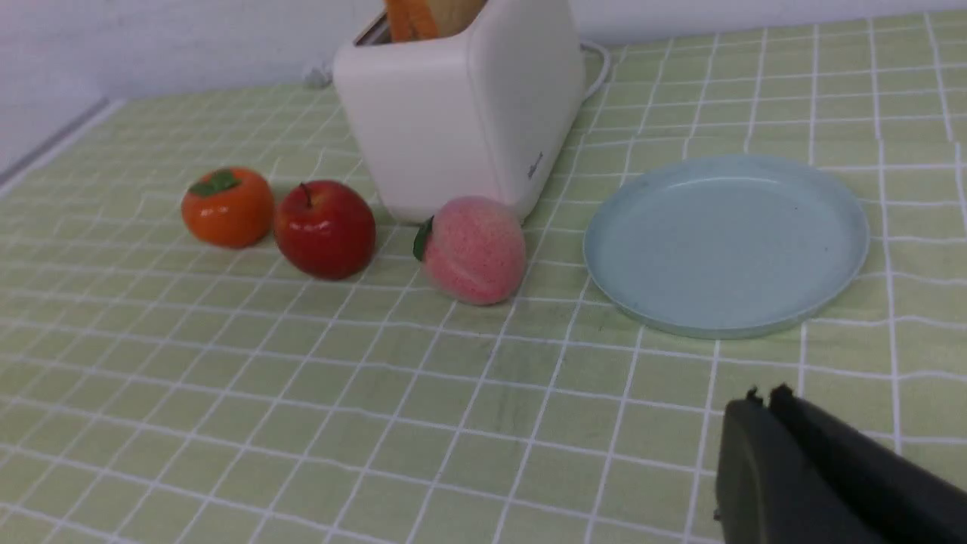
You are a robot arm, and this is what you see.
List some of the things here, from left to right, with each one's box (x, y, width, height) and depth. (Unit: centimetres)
- orange persimmon: [181, 167, 93, 82], 61.6 cm
- red apple: [274, 180, 102, 100], 53.2 cm
- white toaster: [333, 0, 252, 223], 47.7 cm
- pink peach: [415, 196, 112, 109], 46.6 cm
- light blue plate: [583, 155, 287, 184], 48.6 cm

